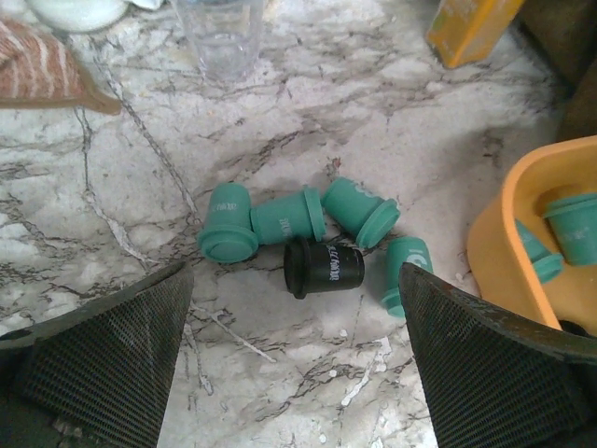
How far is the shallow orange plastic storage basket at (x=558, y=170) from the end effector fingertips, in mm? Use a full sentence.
The gap between the jaw tips and the shallow orange plastic storage basket at (x=558, y=170) is about 188 millimeters.
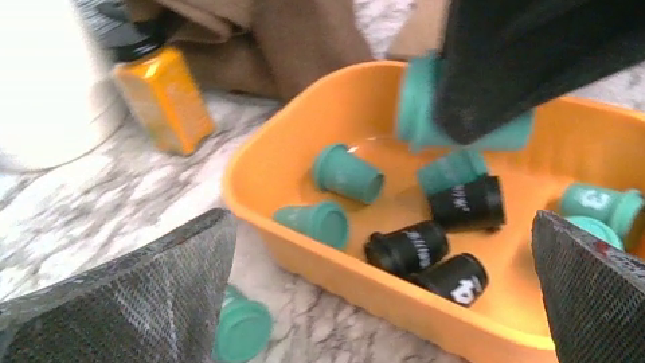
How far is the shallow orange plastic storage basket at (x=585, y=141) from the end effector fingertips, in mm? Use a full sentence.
The gap between the jaw tips and the shallow orange plastic storage basket at (x=585, y=141) is about 215 millimeters.
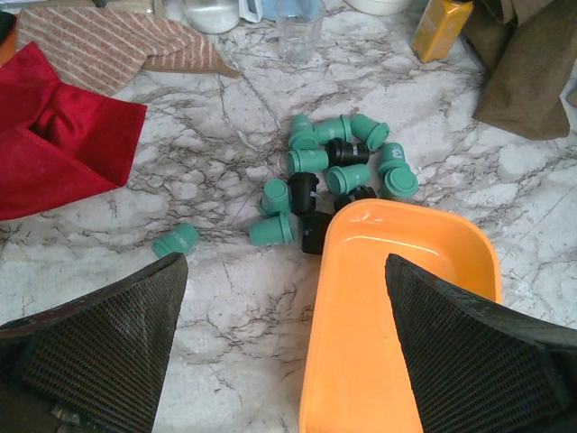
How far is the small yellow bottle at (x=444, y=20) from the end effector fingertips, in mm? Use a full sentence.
The gap between the jaw tips and the small yellow bottle at (x=444, y=20) is about 442 millimeters.
